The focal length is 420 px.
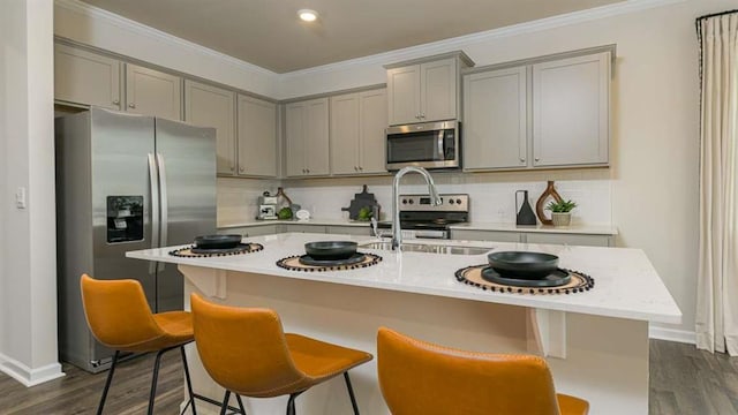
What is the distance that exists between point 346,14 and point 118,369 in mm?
3137

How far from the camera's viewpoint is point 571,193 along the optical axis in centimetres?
365

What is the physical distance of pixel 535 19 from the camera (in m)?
3.70

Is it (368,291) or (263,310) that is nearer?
(263,310)

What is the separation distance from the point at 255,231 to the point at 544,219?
9.04 feet

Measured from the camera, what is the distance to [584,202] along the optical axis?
11.8 ft

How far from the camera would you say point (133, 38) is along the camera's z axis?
3766mm

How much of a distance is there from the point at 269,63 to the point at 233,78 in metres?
0.45

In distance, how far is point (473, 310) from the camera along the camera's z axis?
144cm

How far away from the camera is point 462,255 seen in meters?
1.79

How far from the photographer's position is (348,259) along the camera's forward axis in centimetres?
157

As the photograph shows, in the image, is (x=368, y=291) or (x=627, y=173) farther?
(x=627, y=173)

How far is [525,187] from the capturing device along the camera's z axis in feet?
12.6

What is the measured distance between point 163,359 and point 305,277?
85.5 inches

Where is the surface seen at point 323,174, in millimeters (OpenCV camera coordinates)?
(-503, -363, 4680)

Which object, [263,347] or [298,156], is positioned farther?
[298,156]

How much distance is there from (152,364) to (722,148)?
4190 mm

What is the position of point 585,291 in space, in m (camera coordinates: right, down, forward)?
(0.55, 0.21, 1.08)

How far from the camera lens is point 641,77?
134 inches

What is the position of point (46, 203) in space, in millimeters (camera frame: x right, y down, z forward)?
(-2021, -25, 2658)

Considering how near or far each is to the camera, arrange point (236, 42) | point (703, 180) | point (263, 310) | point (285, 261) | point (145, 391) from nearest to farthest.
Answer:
point (263, 310) < point (285, 261) < point (145, 391) < point (703, 180) < point (236, 42)

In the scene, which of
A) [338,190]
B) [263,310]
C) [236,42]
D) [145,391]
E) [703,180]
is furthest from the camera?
[338,190]

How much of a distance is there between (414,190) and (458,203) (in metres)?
0.53
